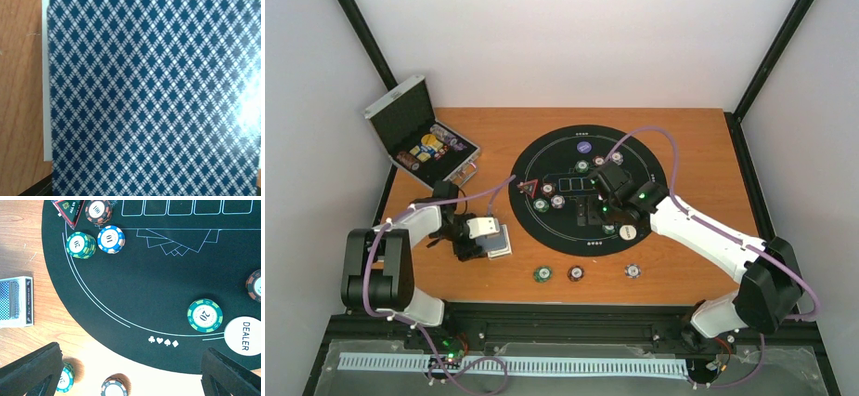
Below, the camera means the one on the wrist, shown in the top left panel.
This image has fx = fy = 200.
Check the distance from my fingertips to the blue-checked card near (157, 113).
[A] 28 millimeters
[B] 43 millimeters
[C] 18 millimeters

[B] 43 millimeters

